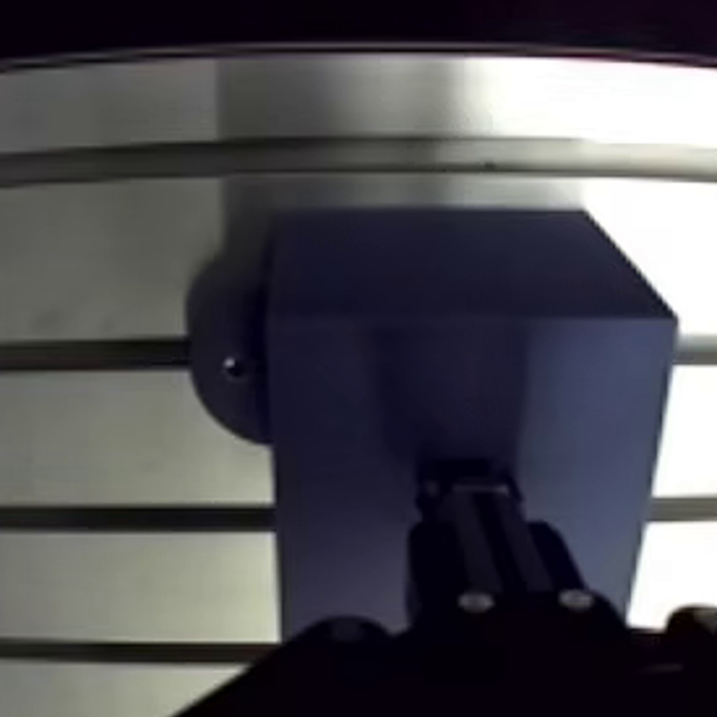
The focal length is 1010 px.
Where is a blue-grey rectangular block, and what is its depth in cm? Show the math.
Position in the image: (470, 327)
Edges: (270, 424), (661, 414)
Size in the image = √((661 - 270)² + (424 - 414)²) = 391 px
Actual size ≈ 7.3 cm
Distance = focal length × actual size / size in the image = 1010 × 7.3 / 391 = 18.9 cm
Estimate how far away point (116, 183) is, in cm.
23.0
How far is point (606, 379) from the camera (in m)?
0.176
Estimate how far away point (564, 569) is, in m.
0.155
